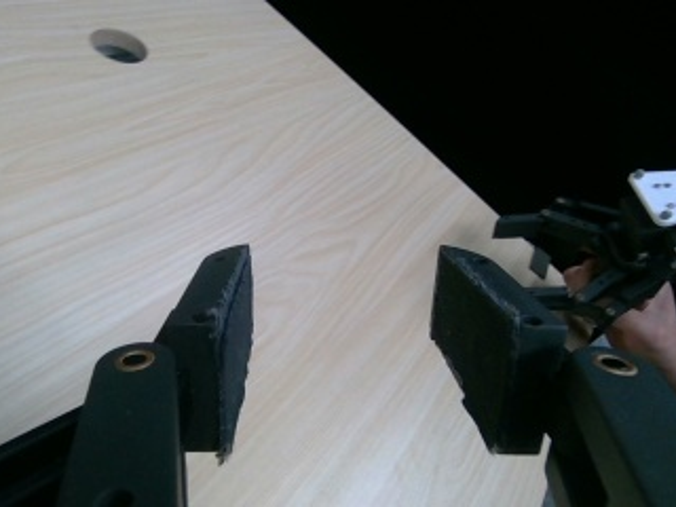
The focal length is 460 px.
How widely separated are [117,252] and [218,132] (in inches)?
6.42

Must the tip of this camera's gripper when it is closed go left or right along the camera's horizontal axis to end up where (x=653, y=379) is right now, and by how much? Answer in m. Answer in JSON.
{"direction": "right", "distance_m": 0.042}

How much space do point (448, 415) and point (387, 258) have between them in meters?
0.140

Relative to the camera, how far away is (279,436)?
0.278m

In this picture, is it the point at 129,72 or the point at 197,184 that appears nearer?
the point at 197,184

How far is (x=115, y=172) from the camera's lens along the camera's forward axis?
32.8 centimetres

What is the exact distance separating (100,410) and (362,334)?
30.5cm

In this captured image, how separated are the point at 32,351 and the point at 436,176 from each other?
1.427 ft

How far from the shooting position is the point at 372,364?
13.50 inches

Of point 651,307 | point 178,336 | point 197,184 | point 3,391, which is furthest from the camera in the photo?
point 651,307

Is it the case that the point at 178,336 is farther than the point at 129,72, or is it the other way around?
the point at 129,72

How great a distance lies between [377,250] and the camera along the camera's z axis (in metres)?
0.419

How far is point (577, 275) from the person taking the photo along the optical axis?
412mm

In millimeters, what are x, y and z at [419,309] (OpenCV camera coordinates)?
(69, 48, 400)

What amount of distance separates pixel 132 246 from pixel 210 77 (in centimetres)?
22.7

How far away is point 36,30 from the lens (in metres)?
0.369

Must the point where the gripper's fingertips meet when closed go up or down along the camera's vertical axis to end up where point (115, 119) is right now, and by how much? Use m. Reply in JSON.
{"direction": "up", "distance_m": 0.116}

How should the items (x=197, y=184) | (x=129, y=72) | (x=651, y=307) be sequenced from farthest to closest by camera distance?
1. (x=651, y=307)
2. (x=129, y=72)
3. (x=197, y=184)

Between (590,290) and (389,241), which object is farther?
(389,241)

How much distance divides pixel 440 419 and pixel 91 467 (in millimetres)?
329

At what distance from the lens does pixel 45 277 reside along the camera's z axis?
261 millimetres

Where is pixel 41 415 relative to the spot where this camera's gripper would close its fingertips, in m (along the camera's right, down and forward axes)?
(-0.153, 0.075, 0.108)

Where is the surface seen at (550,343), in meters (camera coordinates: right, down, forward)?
(0.033, 0.014, 0.073)

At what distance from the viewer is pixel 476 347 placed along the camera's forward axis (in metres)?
0.085

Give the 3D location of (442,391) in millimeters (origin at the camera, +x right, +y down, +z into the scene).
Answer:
(80, 107, 360)

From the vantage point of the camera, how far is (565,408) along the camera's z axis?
71 millimetres

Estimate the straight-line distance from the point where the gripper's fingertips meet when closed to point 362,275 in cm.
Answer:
27.7
